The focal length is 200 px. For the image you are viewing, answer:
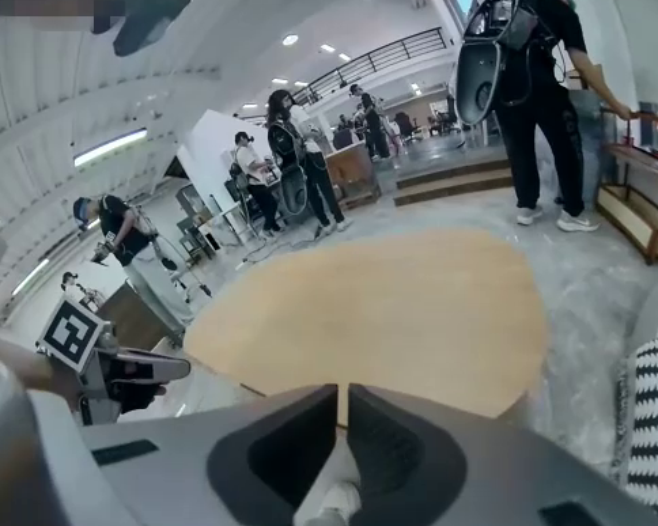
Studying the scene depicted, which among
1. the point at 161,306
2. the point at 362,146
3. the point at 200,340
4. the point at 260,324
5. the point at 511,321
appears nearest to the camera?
the point at 511,321

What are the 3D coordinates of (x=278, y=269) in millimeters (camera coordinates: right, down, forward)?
(-178, 22, 711)

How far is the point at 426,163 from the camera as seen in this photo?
2383 mm

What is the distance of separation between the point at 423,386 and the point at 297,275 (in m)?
0.462

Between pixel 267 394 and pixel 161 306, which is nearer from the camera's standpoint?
pixel 267 394

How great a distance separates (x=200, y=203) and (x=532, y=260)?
626.8 centimetres

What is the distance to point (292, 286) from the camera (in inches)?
21.74

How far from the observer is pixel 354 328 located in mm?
326

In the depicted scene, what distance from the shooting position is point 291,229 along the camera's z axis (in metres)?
3.241

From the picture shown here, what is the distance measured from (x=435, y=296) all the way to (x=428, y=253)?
0.447ft

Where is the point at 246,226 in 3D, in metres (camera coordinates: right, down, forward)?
(-1.740, -0.795, 4.254)

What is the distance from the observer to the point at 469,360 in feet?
0.638

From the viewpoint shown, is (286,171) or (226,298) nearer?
(226,298)

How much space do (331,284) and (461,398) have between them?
348 mm

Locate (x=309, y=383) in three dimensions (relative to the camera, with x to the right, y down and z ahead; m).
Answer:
(-0.030, 0.173, 0.267)

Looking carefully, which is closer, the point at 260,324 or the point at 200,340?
the point at 260,324

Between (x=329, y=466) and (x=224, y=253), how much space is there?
4.463m

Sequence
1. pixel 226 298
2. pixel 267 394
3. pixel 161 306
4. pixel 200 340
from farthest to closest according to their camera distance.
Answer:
pixel 161 306 → pixel 226 298 → pixel 200 340 → pixel 267 394

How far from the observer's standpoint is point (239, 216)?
4.180 m

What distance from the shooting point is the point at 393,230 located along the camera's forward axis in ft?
5.469

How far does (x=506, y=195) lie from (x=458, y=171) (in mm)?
640

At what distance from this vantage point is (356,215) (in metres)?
2.393

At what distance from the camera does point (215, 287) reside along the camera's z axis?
2586 millimetres
